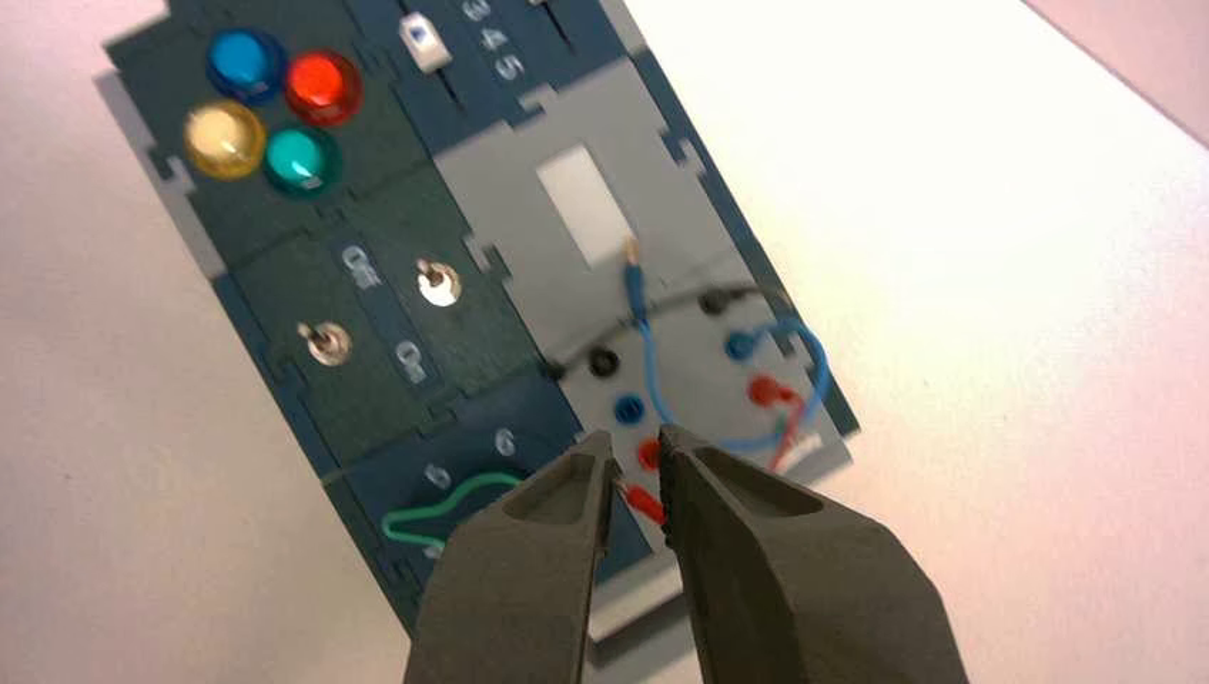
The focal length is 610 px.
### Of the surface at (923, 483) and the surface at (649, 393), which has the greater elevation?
surface at (649, 393)

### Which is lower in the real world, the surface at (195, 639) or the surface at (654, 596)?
surface at (195, 639)

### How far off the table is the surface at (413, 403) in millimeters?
86

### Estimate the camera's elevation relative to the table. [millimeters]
351

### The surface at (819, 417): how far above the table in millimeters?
86

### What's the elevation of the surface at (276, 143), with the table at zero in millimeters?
95

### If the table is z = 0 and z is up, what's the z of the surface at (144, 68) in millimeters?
86

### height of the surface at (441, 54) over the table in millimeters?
94

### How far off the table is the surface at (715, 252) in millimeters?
86

